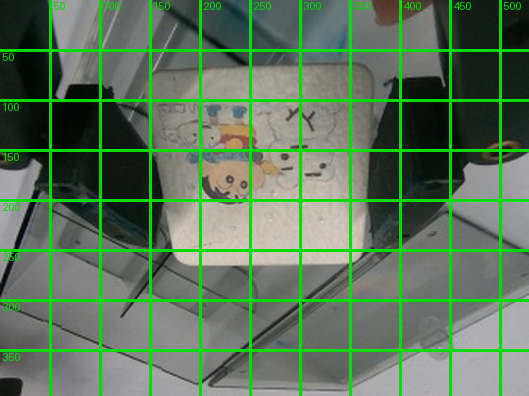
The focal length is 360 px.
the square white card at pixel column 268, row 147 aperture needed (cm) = 5
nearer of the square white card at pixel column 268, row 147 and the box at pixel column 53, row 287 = square white card
